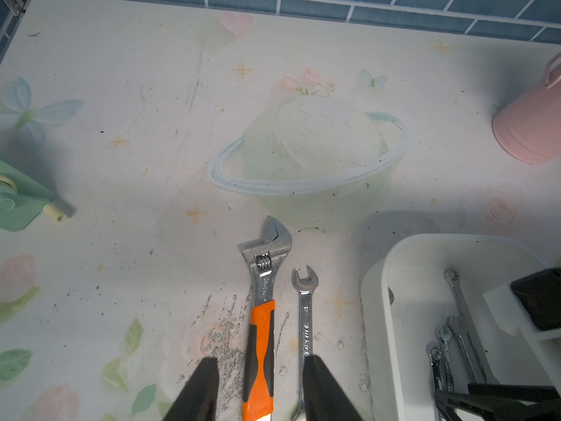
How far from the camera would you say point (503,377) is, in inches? 9.9 inches
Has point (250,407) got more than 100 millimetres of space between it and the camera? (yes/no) yes
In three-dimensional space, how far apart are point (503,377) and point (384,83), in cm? 36.9 centimetres
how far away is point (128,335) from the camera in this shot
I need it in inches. 8.4 inches
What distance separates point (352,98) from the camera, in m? 0.362 metres
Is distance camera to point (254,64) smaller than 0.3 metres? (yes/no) no
